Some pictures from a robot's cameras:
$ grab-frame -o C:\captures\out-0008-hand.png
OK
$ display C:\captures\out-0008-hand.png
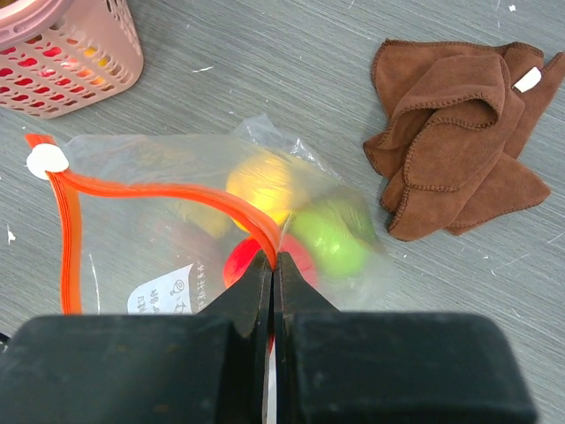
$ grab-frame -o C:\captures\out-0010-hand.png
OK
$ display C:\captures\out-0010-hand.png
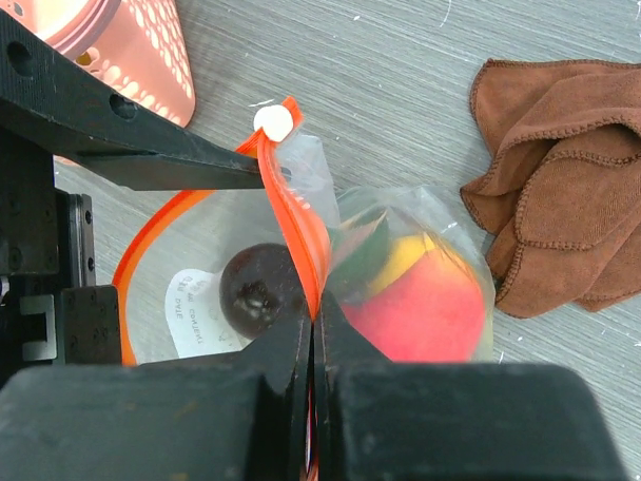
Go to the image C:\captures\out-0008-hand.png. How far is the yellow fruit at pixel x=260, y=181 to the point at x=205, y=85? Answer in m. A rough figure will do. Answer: Somewhere around 0.14 m.
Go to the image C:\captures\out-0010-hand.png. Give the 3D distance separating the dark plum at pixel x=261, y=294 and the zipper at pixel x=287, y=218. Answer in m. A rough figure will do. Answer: The distance is about 0.13 m.
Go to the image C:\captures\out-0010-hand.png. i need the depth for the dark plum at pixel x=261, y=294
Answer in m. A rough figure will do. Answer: Estimated at 0.25 m.
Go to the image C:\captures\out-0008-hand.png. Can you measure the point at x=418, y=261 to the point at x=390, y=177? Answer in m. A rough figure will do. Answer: Somewhere around 0.10 m.
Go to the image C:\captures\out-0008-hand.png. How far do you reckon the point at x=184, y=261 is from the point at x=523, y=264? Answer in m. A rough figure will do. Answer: About 0.37 m, straight-line.
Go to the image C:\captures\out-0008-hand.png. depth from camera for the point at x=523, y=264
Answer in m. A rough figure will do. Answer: Close to 0.37 m.
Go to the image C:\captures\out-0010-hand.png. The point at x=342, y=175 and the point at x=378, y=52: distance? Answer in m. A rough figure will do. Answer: Looks like 0.13 m.
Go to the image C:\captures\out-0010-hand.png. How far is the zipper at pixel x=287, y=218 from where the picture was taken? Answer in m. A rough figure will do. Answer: About 0.13 m.
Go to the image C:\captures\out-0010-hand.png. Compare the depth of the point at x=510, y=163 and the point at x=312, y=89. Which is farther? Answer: The point at x=312, y=89 is the more distant one.
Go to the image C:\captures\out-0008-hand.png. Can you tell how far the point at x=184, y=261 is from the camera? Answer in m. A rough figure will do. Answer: 0.38 m from the camera.
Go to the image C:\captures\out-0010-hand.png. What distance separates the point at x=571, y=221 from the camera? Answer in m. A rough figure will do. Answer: Its depth is about 0.30 m.
